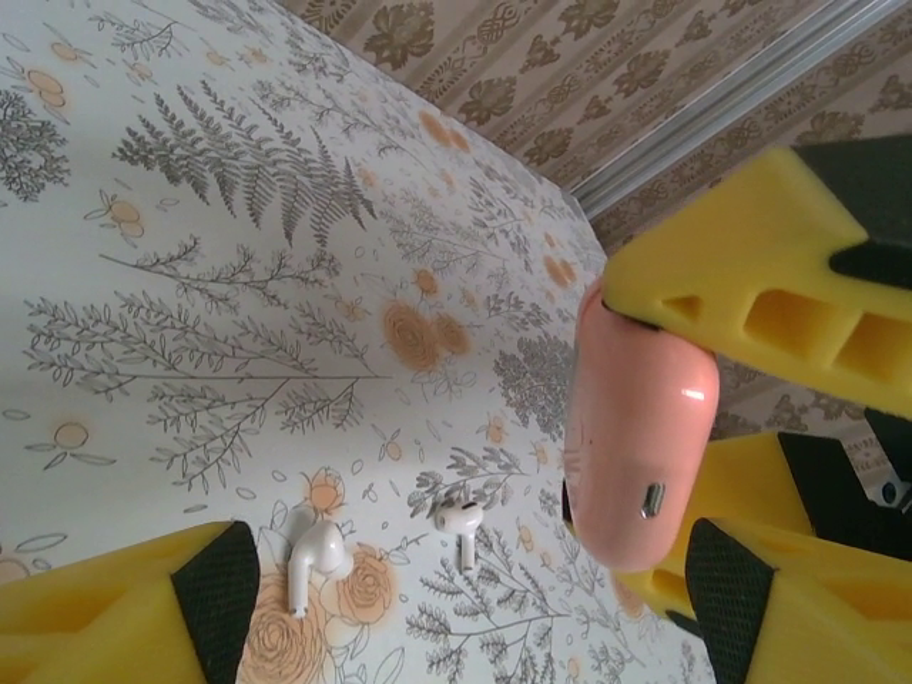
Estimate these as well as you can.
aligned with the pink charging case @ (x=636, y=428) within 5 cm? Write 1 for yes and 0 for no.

1

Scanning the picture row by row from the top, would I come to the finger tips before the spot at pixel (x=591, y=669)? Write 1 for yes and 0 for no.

1

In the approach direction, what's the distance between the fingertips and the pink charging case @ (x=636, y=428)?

Around 0.6 cm

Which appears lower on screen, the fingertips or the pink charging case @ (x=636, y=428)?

The fingertips

